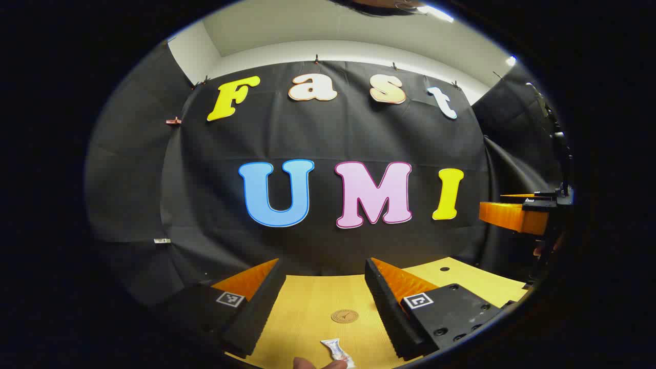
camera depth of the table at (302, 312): 43.6 cm
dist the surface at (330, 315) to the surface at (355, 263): 34.2 cm
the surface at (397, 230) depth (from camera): 69.6 cm
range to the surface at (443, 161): 67.6 cm
